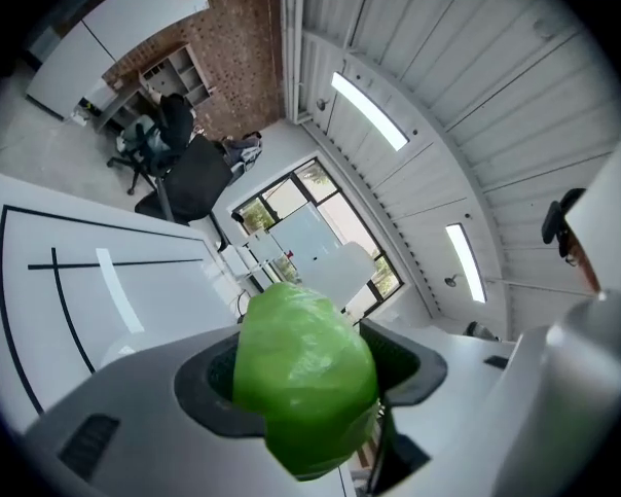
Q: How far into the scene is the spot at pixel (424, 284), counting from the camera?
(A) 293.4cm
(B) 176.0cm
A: (A) 293.4cm
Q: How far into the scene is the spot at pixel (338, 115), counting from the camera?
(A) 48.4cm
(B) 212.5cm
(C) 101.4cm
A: (B) 212.5cm
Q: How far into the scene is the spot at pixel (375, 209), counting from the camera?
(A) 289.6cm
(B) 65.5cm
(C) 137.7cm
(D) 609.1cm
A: (A) 289.6cm
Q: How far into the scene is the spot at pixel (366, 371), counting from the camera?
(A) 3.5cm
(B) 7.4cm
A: (B) 7.4cm
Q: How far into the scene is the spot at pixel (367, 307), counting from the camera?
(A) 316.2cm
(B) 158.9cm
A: (A) 316.2cm
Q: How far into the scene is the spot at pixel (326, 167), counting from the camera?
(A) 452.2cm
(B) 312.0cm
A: (B) 312.0cm
